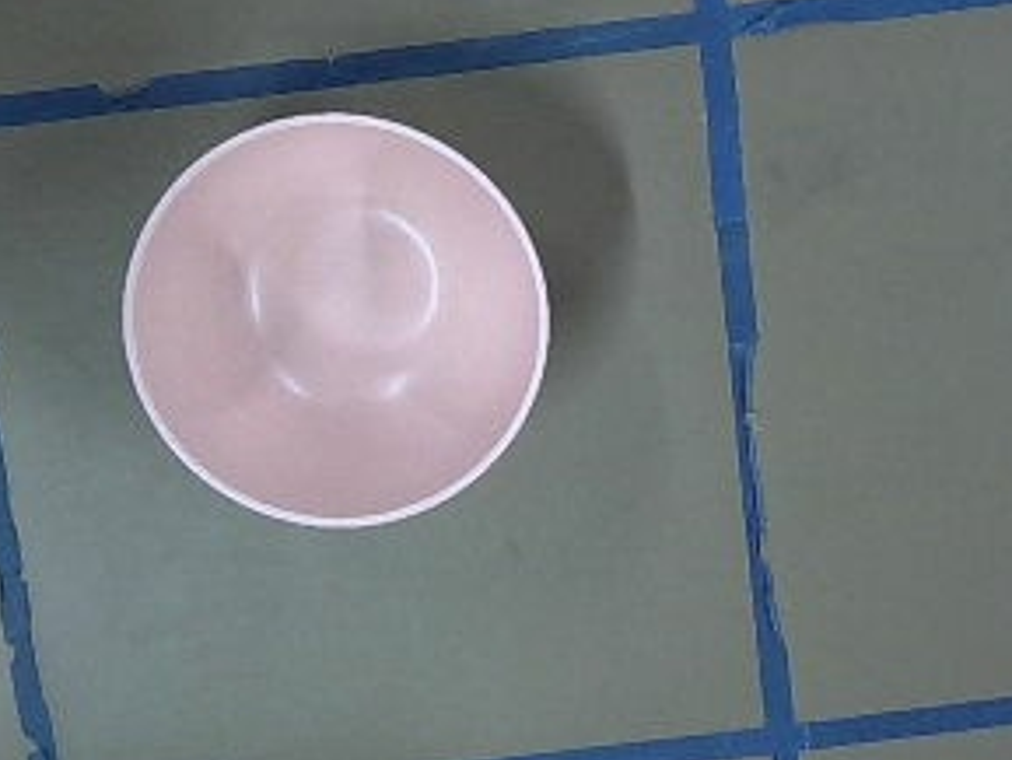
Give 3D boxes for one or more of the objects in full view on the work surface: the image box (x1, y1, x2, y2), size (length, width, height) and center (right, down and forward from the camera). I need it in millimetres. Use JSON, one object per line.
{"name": "pink bowl", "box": [123, 112, 550, 525], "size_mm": [117, 117, 42], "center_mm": [-47, -20, 494]}

